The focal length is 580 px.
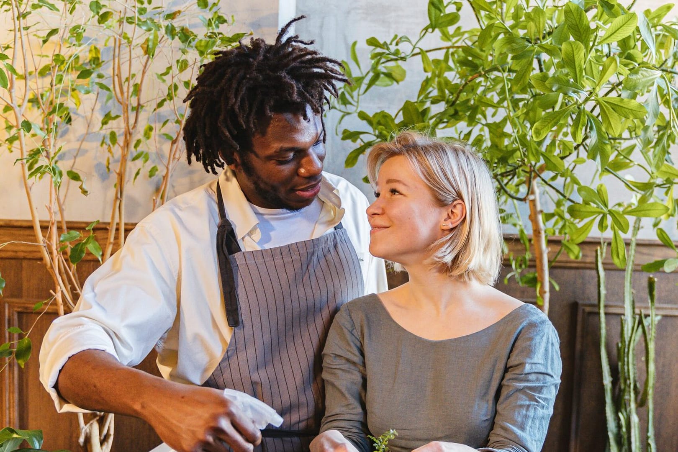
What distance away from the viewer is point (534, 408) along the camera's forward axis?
112 cm

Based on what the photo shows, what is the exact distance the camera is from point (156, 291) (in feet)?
4.08

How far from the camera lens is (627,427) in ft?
5.92

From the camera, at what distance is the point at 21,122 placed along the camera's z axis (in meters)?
1.47

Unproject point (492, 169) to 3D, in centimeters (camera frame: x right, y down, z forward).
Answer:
(41, -15, 155)

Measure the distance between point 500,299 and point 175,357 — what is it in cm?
77

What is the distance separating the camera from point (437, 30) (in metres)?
1.99

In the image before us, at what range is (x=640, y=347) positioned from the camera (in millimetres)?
1999

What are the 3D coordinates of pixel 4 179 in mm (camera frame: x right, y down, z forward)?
(-1157, -160, 2008)

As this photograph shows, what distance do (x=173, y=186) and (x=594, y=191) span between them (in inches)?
51.1

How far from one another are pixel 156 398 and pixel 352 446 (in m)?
0.42

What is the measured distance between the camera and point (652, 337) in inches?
70.7

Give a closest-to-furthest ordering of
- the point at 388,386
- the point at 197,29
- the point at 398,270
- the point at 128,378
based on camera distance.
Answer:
the point at 128,378 < the point at 388,386 < the point at 398,270 < the point at 197,29

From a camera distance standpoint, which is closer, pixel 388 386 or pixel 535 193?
pixel 388 386

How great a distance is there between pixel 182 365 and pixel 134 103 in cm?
99

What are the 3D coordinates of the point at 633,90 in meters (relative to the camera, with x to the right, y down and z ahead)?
(0.52, -0.24, 1.02)

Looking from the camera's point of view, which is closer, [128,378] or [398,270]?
[128,378]

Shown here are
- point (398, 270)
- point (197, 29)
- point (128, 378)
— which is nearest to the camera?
point (128, 378)

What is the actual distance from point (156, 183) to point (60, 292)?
47 cm

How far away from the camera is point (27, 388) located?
2.03 m

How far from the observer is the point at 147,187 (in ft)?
6.41

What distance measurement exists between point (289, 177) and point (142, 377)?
0.57 meters
